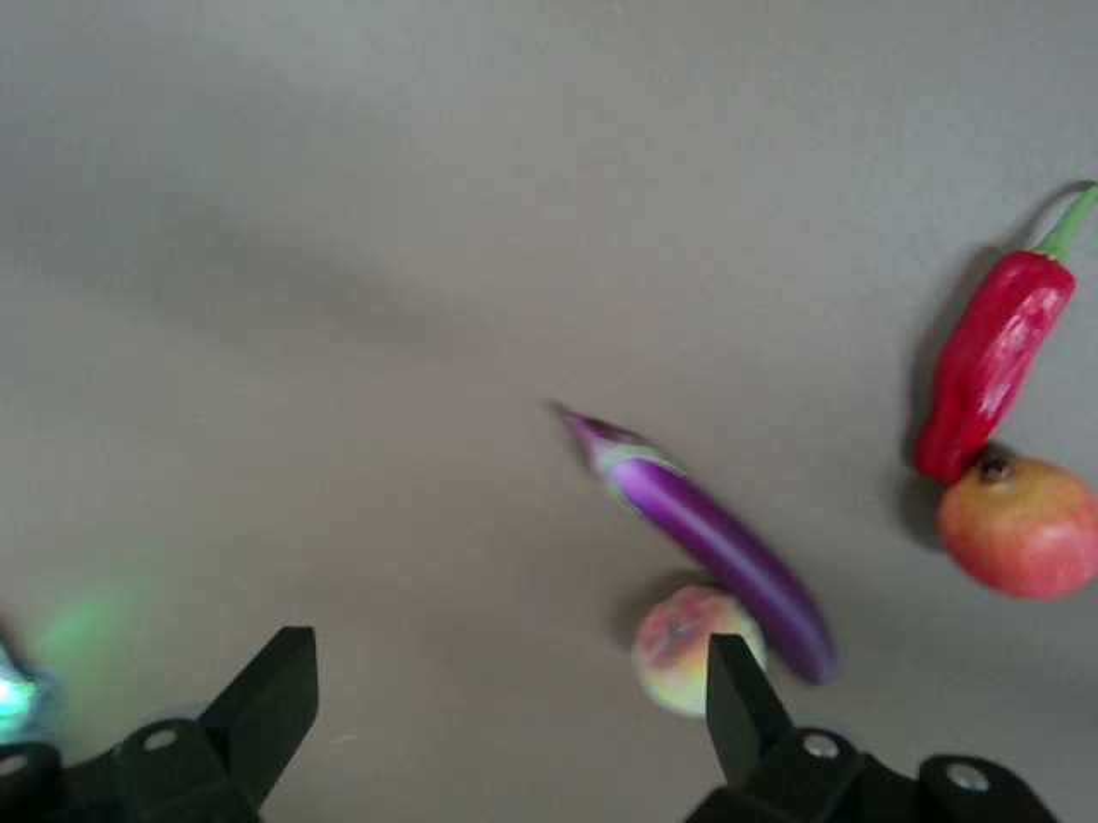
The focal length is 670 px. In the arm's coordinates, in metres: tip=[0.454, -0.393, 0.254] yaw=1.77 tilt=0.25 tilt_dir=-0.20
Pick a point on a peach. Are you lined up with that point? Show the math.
Peach: at (681, 650)
Going straight down, the gripper lands at: (577, 386)
Gap right in the picture ≈ 0.065 m
Gap up in the picture ≈ -0.155 m
Picture right, in the arm's axes = (cos(yaw), sin(yaw)) = (cos(1.77), sin(1.77)) = (-0.198, 0.980)
Picture up, in the arm's axes = (-sin(yaw), cos(yaw)) = (-0.980, -0.198)
Move = gap right × picture right + gap up × picture up = 0.065 × (-0.198, 0.980) + (-0.155) × (-0.980, -0.198) = (0.139, 0.094) m
Target = tip + move = (0.454, -0.393) + (0.139, 0.094) = (0.593, -0.299) m
Distance to move = √(0.139² + 0.094²) = 0.168 m
Lined up (within 0.02 m)? 0.168 ≥ 0.02, so no
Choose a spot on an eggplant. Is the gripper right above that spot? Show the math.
Eggplant: at (711, 539)
Going straight down, the gripper lands at: (577, 386)
Gap right in the picture ≈ 0.079 m
Gap up in the picture ≈ -0.081 m
Picture right, in the arm's axes = (cos(yaw), sin(yaw)) = (cos(1.77), sin(1.77)) = (-0.198, 0.980)
Picture up, in the arm's axes = (-sin(yaw), cos(yaw)) = (-0.980, -0.198)
Move = gap right × picture right + gap up × picture up = 0.079 × (-0.198, 0.980) + (-0.081) × (-0.980, -0.198) = (0.064, 0.093) m
Target = tip + move = (0.454, -0.393) + (0.064, 0.093) = (0.518, -0.300) m
Distance to move = √(0.064² + 0.093²) = 0.113 m
Lined up (within 0.02 m)? 0.113 ≥ 0.02, so no
